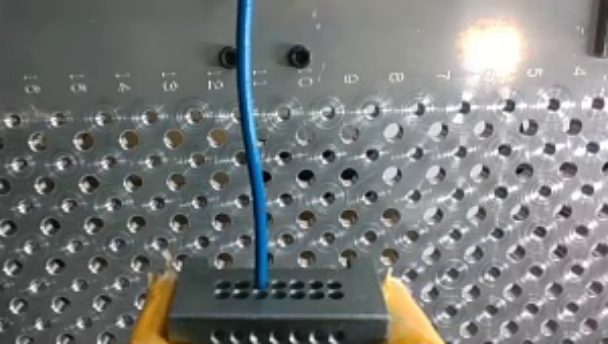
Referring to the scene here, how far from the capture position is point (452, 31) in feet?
0.892

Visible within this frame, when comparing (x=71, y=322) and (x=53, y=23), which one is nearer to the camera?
(x=53, y=23)

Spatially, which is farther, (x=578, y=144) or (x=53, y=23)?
(x=578, y=144)

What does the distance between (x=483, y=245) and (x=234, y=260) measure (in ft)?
0.392

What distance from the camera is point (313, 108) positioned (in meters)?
0.276

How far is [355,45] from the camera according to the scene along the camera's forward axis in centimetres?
27.0

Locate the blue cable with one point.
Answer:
(250, 132)

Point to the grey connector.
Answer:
[278, 304]

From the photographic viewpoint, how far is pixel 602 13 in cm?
27.2

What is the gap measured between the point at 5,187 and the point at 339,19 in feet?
0.556

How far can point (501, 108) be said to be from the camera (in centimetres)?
28.1

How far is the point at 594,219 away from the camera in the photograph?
0.296 metres

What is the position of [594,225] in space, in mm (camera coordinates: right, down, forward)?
(137, 26, 297)

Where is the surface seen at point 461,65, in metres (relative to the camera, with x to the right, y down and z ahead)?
(0.068, -0.046, 0.275)

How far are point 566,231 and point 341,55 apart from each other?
0.448 feet

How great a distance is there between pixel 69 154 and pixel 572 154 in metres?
0.229

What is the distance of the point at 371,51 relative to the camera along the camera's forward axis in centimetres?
27.1

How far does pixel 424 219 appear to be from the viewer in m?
0.291

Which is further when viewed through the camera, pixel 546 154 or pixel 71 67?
pixel 546 154
